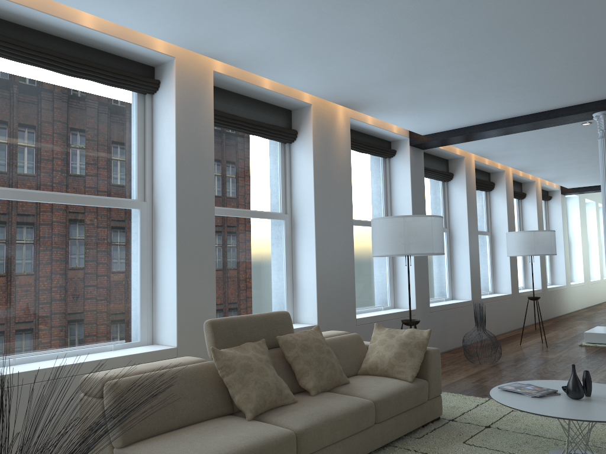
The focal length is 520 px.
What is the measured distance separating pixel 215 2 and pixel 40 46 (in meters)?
1.35

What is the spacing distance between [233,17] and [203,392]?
2.48m

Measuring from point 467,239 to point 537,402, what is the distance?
17.9ft

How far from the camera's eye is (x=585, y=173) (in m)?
10.5

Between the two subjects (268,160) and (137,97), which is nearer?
(137,97)

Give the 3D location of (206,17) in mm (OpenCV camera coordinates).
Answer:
(-662, -1435, 3590)

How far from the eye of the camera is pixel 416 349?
417 cm

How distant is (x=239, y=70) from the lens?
481 cm

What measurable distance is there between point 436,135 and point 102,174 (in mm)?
4428

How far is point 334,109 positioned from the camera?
5887 mm

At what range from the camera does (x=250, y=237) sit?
523 cm

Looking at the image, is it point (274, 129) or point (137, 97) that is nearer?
point (137, 97)

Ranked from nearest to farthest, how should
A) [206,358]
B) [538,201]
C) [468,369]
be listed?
1. [206,358]
2. [468,369]
3. [538,201]

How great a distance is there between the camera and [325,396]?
11.7ft

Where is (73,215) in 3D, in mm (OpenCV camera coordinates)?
(-1693, -85, 3875)

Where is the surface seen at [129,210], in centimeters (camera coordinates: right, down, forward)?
(-140, -14, 423)

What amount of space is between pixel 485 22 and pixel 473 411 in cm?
312

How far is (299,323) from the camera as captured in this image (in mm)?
5566

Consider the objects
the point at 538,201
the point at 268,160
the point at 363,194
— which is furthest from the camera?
the point at 538,201

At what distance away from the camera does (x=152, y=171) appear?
441 cm

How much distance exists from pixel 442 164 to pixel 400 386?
5.44m

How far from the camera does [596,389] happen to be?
3512 millimetres

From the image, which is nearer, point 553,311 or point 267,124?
point 267,124
